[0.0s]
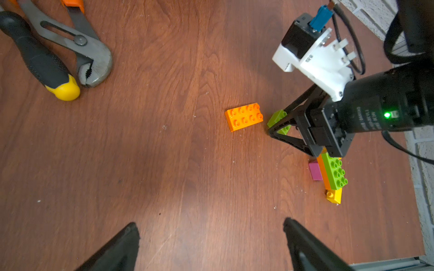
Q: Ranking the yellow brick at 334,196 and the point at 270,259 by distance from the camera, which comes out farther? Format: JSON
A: {"result": "yellow brick at 334,196"}
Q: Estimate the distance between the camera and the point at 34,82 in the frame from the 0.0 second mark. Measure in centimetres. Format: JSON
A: {"result_cm": 15.8}
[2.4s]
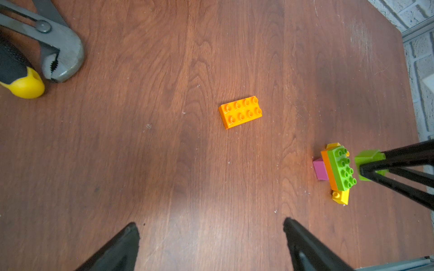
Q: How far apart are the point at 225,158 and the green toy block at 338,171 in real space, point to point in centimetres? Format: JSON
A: {"result_cm": 20.0}
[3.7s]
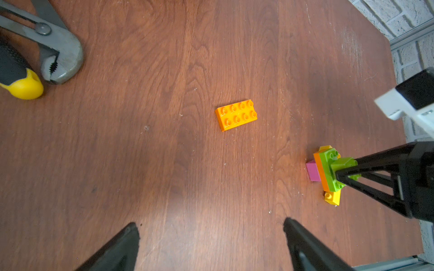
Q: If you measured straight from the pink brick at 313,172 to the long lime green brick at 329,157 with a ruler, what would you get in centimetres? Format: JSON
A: {"result_cm": 3.6}
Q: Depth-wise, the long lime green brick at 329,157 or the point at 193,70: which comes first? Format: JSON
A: {"result": "point at 193,70"}
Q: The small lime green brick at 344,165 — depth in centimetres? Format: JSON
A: {"result_cm": 24.8}
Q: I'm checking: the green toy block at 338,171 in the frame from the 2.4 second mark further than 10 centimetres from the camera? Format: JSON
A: {"result": true}
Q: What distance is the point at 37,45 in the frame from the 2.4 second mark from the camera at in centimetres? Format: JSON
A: {"result_cm": 15.1}
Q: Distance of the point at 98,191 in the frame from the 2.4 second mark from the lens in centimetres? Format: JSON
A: {"result_cm": 15.4}
